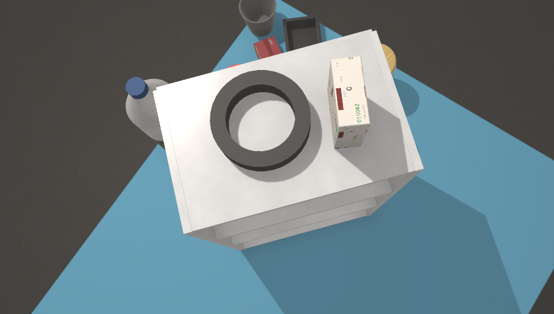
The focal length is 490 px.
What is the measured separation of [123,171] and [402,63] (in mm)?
1142

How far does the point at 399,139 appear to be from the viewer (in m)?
0.537

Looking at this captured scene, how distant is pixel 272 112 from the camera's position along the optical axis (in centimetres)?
55.3

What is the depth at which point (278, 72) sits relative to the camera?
53.8cm

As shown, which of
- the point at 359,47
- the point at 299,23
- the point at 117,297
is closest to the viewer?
the point at 359,47

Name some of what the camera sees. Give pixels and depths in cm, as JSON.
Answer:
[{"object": "box", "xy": [347, 102], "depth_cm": 46.1}, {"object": "cup", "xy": [259, 14], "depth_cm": 108.5}]

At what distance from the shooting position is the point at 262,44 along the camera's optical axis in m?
1.030

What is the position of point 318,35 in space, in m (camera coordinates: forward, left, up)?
(1.031, -0.088, 0.257)

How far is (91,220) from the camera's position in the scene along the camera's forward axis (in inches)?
71.05

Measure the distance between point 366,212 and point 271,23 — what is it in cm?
44.2

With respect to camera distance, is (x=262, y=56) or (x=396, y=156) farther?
(x=262, y=56)

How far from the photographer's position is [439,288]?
0.935 m

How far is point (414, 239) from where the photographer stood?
3.145 ft

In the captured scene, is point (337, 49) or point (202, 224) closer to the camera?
point (202, 224)

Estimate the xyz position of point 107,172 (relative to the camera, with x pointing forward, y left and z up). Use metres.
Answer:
(1.843, 0.643, -0.058)

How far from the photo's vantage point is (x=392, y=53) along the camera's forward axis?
0.901m

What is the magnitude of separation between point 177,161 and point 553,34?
5.966 feet

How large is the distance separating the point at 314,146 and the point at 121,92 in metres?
1.538
